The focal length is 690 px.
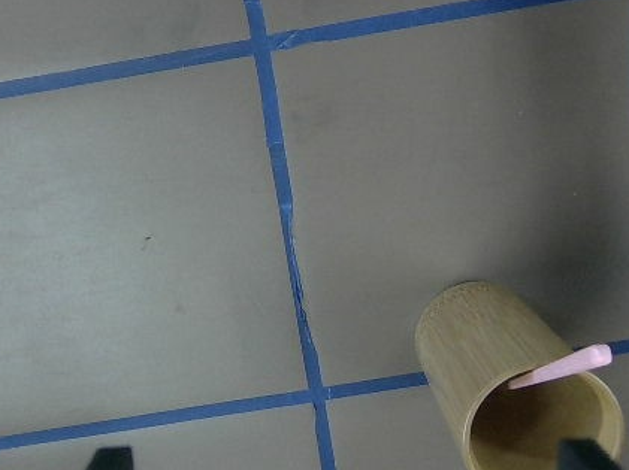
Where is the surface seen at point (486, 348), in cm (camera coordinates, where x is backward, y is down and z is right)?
(-37.7, 6.0, 9.1)

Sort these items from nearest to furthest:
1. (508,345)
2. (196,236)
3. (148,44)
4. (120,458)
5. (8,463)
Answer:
(120,458) < (508,345) < (148,44) < (196,236) < (8,463)

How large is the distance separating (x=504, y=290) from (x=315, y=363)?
13.4cm

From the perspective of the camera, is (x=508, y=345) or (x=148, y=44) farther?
(x=148, y=44)

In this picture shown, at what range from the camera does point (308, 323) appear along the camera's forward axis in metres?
0.472

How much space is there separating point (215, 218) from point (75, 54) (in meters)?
0.134

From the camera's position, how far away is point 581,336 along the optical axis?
1.578 feet

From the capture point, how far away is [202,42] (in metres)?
0.420

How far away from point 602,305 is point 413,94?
193 millimetres

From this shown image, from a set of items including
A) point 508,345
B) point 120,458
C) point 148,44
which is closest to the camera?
point 120,458

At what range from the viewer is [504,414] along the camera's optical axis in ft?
1.457

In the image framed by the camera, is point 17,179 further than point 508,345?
Yes

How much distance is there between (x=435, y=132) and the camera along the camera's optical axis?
0.441 metres

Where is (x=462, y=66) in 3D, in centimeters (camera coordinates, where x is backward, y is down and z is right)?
(-43.0, -10.5, 9.1)

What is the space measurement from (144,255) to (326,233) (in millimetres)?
121

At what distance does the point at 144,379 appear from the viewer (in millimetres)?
478

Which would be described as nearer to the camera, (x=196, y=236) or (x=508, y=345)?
(x=508, y=345)

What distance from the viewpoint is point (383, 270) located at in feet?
1.521

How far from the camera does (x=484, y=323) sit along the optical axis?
1.318 feet

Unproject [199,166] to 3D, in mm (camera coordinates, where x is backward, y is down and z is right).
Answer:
(-441, -44, -74)

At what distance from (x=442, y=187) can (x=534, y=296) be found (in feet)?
0.324

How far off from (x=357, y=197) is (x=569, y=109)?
0.472 feet

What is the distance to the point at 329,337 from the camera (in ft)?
1.558
